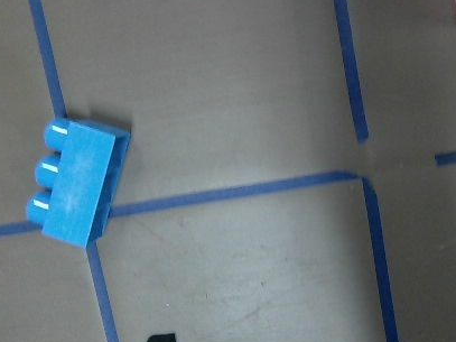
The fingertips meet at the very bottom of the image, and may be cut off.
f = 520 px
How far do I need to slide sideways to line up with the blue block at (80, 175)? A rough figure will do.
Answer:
Maybe 18 cm left.
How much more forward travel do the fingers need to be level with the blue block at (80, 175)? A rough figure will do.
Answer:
24 cm in the pointing direction.
